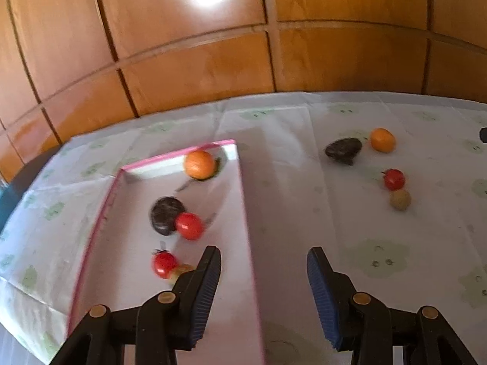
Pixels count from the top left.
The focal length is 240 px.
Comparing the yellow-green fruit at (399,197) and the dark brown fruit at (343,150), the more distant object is the dark brown fruit.
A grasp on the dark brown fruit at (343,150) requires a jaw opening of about 3.6 centimeters.
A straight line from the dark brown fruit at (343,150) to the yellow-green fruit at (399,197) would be 9.4 centimeters long.
